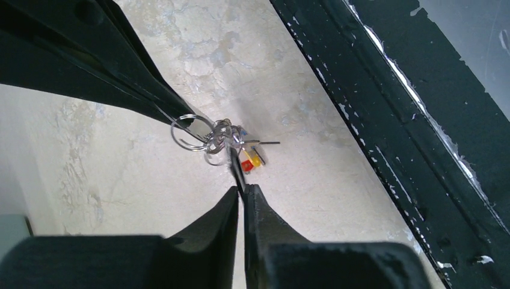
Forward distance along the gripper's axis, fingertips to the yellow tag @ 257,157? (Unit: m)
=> It's 0.105 meters.
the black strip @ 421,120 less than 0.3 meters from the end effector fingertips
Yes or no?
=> Yes.
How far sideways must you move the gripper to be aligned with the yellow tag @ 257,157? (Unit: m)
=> 0.006 meters to the right, more or less.
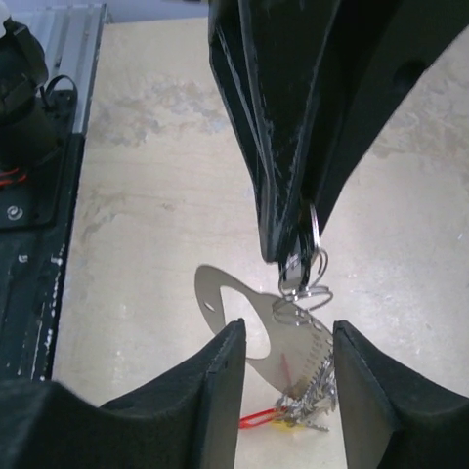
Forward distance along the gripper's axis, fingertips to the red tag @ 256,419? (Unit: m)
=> It's 0.040 meters.
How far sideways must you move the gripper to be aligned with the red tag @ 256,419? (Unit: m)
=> 0.027 meters to the left, more or less.
